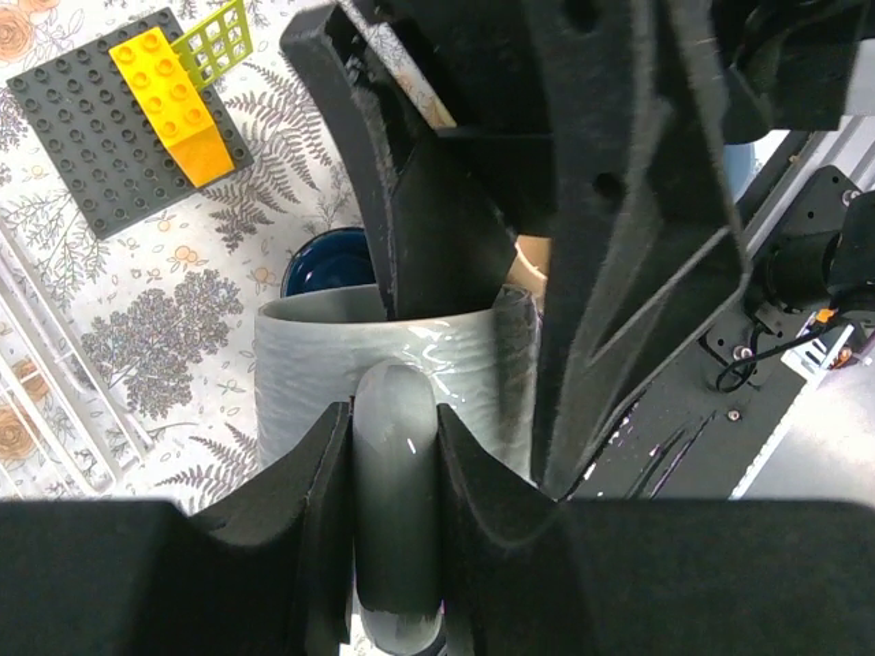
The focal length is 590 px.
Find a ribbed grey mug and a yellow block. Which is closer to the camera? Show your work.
Ribbed grey mug: pixel (326, 335), depth ≈ 15.3 cm
Yellow block: pixel (145, 58), depth ≈ 33.6 cm
Depths: 15.3 < 33.6
Closer to the camera: ribbed grey mug
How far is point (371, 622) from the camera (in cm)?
12.0
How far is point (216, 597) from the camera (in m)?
0.044
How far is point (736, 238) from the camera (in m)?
0.139
